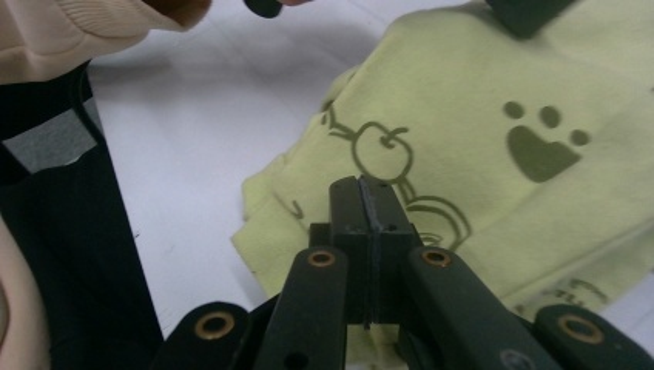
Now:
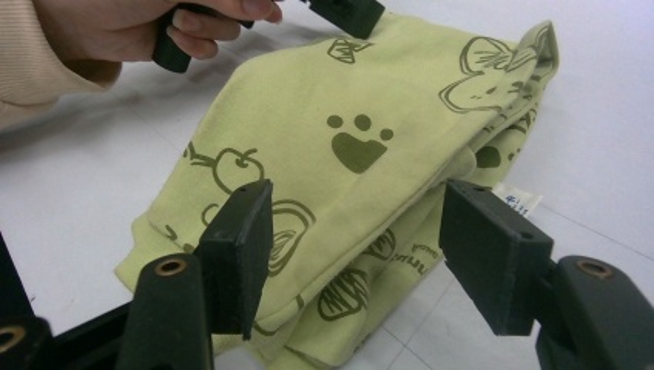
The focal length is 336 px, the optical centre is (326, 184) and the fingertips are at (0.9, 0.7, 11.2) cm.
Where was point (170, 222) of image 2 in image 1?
[298, 198]
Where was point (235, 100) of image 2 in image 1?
[389, 65]
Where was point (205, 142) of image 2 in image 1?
[349, 110]
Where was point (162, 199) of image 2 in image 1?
[292, 169]
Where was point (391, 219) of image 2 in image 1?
[600, 251]
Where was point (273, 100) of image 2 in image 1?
[436, 71]
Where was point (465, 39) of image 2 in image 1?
out of view
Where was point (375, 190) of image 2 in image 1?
[573, 208]
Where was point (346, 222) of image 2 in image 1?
[525, 242]
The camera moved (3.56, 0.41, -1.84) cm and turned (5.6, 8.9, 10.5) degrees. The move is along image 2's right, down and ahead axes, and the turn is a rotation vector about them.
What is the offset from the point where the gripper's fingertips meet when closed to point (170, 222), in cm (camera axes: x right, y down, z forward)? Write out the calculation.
In image 1: (298, 198)
Lens distortion: small
Without the rotation = (298, 198) rotated by (-5.6, -8.9, -10.5) degrees = (250, 242)
Disparity in x = 250 - 170 = 80 px
Pixels from centre = 250 - 326 = -76 px
Depth = (focal length * move right - pixels from centre * move ahead) / disparity = (336 * 3.56 - (-76) * (-1.84)) / 80 = (1196.16 - 139.84) / 80 = 1056.32 / 80 = 13.2 cm
Right of the camera = (x - centre x) * depth / focal length = (170 - 326) * 13.2 / 336 = -6.1 cm
Down from the camera = (y - centre y) * depth / focal length = (222 - 184) * 13.2 / 336 = 1.5 cm
From the fingertips = (right, down, depth) - fingertips = (-6.1, 1.5, 13.2) - (0.9, 0.7, 11.2) = (-7.0, 0.8, 2.0) cm
Between the fingers? no
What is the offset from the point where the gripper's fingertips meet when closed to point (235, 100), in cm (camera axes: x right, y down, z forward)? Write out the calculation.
In image 1: (389, 65)
Lens distortion: small
Without the rotation = (389, 65) rotated by (-5.6, -8.9, -10.5) degrees = (317, 98)
Disparity in x = 317 - 235 = 82 px
Pixels from centre = 317 - 326 = -9 px
Depth = (focal length * move right - pixels from centre * move ahead) / disparity = (336 * 3.56 - (-9) * (-1.84)) / 82 = (1196.16 - 16.56) / 82 = 1179.6 / 82 = 14.4 cm
Right of the camera = (x - centre x) * depth / focal length = (235 - 326) * 14.4 / 336 = -3.9 cm
Down from the camera = (y - centre y) * depth / focal length = (100 - 184) * 14.4 / 336 = -3.6 cm
From the fingertips = (right, down, depth) - fingertips = (-3.9, -3.6, 14.4) - (0.9, 0.7, 11.2) = (-4.8, -4.3, 3.2) cm
Between the fingers? no
